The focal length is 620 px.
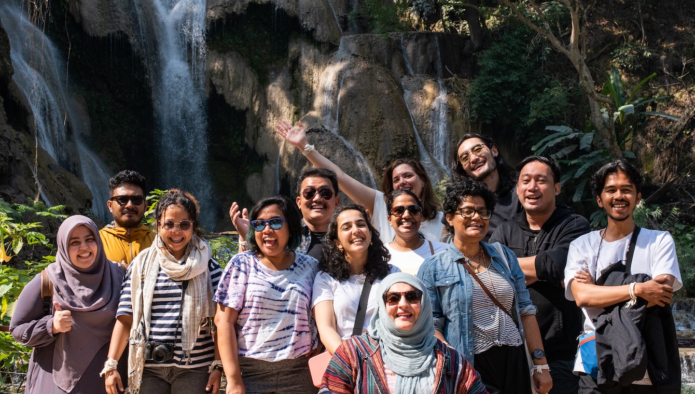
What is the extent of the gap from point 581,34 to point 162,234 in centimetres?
1585

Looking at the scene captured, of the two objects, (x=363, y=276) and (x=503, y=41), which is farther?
(x=503, y=41)

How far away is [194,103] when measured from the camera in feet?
58.5

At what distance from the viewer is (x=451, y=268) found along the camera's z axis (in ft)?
10.4

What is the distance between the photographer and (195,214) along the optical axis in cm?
365

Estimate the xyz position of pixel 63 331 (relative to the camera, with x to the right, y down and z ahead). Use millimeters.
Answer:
(-1561, 736, 3411)

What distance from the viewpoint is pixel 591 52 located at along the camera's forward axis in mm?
19471

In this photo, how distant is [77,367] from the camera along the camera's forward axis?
349 cm

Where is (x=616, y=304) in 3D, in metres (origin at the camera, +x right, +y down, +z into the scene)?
(1.36, 0.55, 3.14)

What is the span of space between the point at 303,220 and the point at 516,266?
1.62 metres

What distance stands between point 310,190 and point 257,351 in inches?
48.1

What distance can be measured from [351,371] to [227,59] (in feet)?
53.5

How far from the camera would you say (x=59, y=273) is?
3535 mm

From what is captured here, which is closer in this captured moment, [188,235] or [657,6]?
[188,235]

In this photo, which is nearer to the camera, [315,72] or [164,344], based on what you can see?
[164,344]

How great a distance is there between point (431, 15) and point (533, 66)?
13.3ft

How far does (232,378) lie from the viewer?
321 centimetres

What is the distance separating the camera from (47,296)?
357cm

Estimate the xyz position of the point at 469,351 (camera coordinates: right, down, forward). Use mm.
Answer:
(599, 760, 3044)

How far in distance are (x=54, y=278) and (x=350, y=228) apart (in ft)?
5.57

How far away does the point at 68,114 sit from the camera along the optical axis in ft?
50.8
